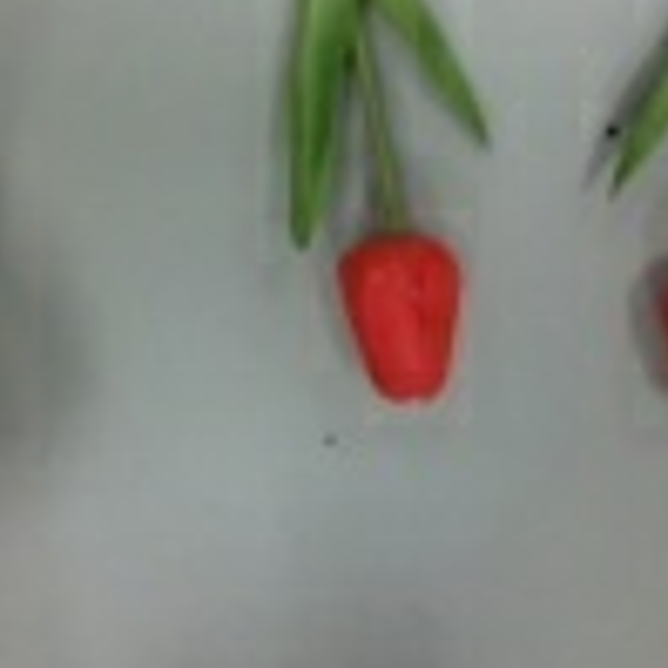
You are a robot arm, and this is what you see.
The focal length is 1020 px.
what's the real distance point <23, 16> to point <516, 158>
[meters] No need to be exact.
0.13 m
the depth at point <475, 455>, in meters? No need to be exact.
0.31 m
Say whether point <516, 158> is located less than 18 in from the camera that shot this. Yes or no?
Yes
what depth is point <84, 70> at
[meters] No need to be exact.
0.28 m
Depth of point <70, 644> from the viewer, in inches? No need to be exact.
14 in
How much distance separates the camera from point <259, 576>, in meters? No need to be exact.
0.33 m
